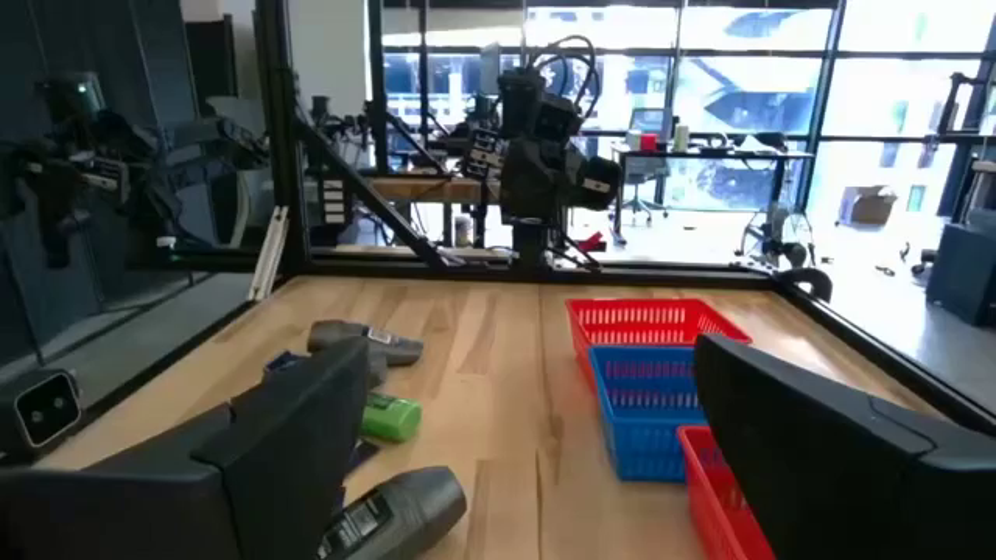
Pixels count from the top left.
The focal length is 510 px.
Query: gripper cam: up or down to line up with the green bottle? Answer in a sentence.
Result: The answer is down.
Query: gripper cam: up or down to line up with the red basket near x=732, y=535? Answer in a sentence.
Result: The answer is down.
Query: Where is the red basket near x=732, y=535 left-right relative to the gripper fingers, and how far? No need to be exact. Answer in a sentence.
Result: That's 0.10 metres to the right.
Query: In which direction and by how much should the end effector translate sideways to align with the green bottle? No need to be exact. Tell me briefly.
Result: Should be 0.09 metres to the left.
Query: How much reach is still needed along the approach axis to get level with the red basket near x=732, y=535? No need to be exact. Tell me briefly.
Result: Approximately 0.09 metres.
